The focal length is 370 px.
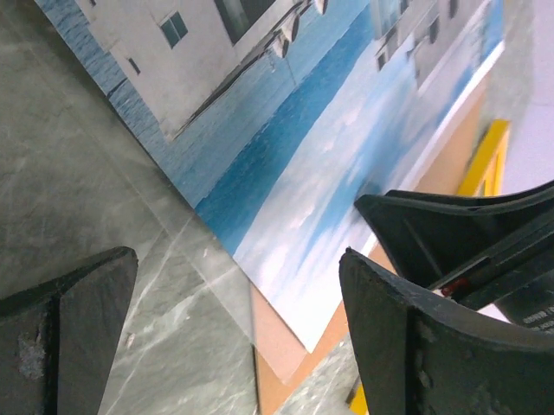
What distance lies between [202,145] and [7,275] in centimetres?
8.6

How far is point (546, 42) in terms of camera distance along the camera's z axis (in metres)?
0.603

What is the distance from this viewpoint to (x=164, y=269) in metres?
0.165

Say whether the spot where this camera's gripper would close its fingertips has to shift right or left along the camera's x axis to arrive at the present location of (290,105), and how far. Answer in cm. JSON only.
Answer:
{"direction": "right", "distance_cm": 2.4}

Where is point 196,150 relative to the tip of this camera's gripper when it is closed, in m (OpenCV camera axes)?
(-0.017, -0.042, 0.009)

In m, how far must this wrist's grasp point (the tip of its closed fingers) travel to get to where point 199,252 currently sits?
0.037

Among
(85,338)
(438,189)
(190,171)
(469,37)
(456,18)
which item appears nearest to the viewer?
(85,338)

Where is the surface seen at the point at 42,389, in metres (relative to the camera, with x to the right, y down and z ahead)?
(-0.054, 0.042, 0.081)

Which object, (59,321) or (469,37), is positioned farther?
(469,37)

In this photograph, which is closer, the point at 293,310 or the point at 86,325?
the point at 86,325

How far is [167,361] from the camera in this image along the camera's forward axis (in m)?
0.185

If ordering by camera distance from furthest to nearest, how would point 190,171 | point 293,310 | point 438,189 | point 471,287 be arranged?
point 438,189 → point 293,310 → point 471,287 → point 190,171

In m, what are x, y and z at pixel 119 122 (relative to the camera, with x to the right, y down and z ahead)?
(-0.056, -0.030, 0.129)

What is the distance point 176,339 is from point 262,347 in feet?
0.263

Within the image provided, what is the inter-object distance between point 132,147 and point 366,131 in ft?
0.584

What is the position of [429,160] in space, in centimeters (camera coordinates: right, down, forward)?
(15.3, -4.8, 38.8)

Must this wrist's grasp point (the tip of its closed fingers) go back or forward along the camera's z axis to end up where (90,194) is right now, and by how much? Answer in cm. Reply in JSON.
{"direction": "back", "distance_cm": 2.0}

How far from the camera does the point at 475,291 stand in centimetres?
23.1

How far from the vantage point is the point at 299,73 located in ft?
0.634

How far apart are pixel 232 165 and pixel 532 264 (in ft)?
0.565

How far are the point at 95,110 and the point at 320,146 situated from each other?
0.138 meters

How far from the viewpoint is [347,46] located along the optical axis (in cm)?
21.9

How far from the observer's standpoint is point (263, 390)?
0.265 m

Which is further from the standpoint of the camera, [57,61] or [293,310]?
[293,310]

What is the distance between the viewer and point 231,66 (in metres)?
0.159

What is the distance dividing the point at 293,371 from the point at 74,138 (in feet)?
0.790

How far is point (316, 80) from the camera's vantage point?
0.206 meters
